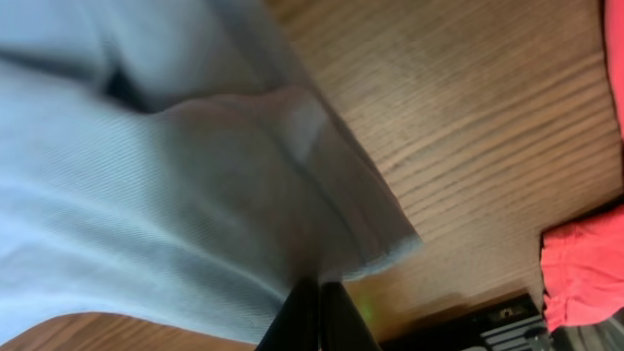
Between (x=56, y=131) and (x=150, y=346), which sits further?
(x=150, y=346)

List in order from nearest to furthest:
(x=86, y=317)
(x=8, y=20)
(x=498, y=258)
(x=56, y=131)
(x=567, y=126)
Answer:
(x=8, y=20) < (x=56, y=131) < (x=567, y=126) < (x=498, y=258) < (x=86, y=317)

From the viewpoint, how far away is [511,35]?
0.150 metres

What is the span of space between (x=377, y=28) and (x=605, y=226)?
21.0cm

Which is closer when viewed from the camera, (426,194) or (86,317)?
(426,194)

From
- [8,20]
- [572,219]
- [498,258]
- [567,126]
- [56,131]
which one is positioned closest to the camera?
[8,20]

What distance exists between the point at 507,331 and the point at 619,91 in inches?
8.53

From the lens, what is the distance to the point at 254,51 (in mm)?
145

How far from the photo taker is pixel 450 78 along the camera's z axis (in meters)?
0.162

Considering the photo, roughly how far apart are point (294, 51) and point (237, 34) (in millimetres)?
25

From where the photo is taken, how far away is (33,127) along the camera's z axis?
0.162 metres

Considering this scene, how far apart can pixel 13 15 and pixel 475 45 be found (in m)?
0.187

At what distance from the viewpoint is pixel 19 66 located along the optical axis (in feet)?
0.486

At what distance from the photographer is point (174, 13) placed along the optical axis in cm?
13.4

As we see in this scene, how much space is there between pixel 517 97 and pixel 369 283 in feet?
0.556

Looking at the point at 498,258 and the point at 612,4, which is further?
the point at 498,258

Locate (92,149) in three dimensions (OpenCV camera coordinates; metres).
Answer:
(-0.100, -0.012, 0.162)

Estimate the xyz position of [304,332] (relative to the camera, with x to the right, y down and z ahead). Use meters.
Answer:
(-0.001, 0.029, 0.065)

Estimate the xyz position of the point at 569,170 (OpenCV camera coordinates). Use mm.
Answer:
(152, -3, 205)

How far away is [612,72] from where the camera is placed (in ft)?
0.526

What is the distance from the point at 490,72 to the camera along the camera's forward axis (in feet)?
0.530

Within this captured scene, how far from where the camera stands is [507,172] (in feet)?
0.668

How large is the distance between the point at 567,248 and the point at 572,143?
99 millimetres
